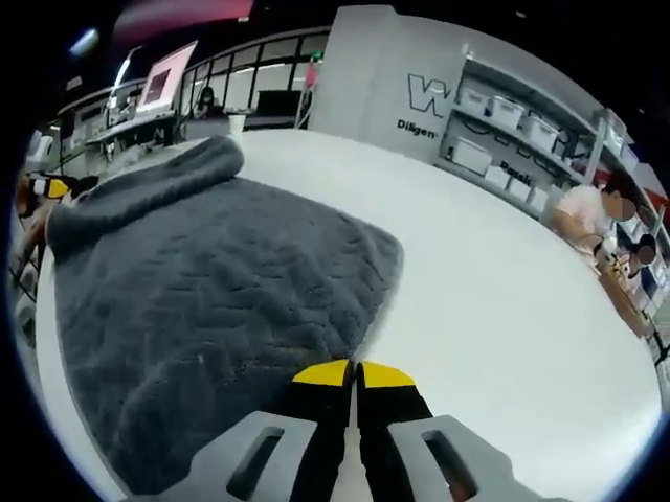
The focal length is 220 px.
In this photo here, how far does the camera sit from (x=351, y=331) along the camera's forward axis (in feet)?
0.44

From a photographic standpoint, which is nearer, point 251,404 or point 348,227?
point 251,404

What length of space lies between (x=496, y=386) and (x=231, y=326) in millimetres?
186

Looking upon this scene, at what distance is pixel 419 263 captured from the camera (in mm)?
222

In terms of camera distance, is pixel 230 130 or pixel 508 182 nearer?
pixel 230 130

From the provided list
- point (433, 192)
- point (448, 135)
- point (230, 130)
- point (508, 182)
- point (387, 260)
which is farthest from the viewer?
point (448, 135)

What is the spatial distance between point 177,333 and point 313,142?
2.469 ft

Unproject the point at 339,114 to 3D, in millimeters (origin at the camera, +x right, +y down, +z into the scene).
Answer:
(-94, -1819, 2349)

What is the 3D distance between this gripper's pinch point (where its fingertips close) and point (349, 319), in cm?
2.2

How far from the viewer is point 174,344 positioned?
90 mm

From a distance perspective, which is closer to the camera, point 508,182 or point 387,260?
point 387,260

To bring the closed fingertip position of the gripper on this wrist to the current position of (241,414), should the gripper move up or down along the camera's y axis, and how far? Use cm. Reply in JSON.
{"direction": "down", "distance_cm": 2.0}

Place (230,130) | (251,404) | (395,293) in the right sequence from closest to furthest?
(251,404), (395,293), (230,130)

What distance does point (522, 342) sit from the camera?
153 mm

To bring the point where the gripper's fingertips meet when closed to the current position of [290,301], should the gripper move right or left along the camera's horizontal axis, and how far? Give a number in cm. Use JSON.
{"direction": "left", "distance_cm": 4.7}

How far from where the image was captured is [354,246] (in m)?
0.20

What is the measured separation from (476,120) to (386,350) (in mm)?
2516

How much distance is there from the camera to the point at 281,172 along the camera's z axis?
37.1cm

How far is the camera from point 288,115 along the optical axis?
2.35 meters

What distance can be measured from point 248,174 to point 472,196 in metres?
0.61

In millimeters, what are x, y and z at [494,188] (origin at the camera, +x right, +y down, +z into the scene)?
(1417, -678, 1707)

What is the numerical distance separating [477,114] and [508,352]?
2082 mm

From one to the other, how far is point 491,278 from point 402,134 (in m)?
2.60

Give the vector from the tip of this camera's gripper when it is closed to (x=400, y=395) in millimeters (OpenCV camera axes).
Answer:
(10, -1, -54)

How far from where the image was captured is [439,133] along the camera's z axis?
2.08 m

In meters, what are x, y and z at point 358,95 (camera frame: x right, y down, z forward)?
(0.139, -2.001, 2.162)

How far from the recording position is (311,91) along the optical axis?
2.12 m
